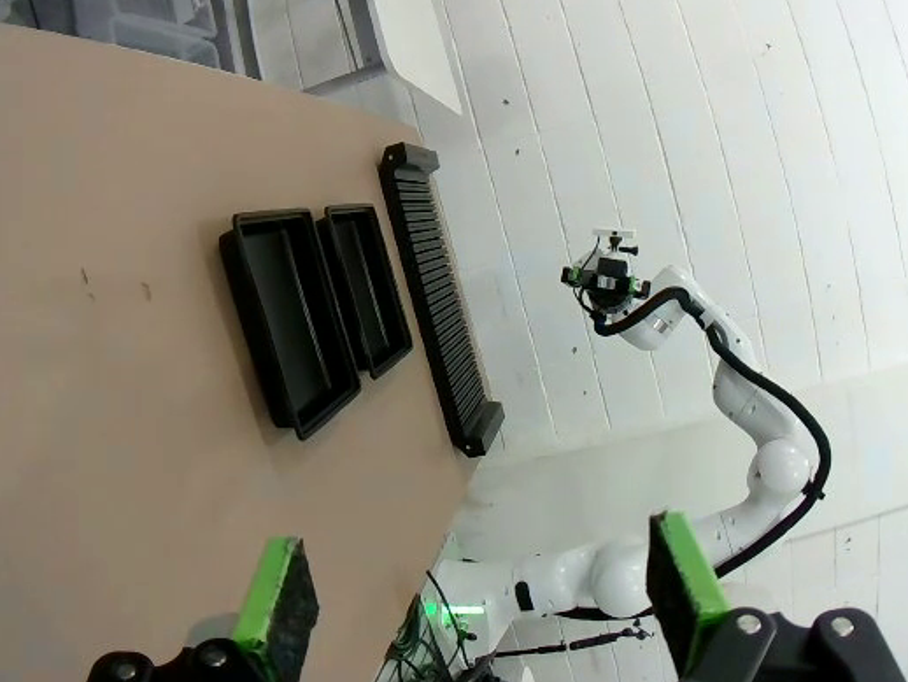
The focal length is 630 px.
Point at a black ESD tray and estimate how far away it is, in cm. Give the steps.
Position in the image: (272, 253)
Edge pixels: (260, 213), (321, 425)
Span in the image = sqrt((321 - 260)^2 + (425 - 213)^2) = 221 px
True span: about 18.9 cm
Depth = focal length * true span / span in the image = 630 * 18.9 / 221 = 53.9 cm
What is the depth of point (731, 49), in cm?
184.4
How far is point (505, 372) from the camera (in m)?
2.143
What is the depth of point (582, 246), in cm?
206.9
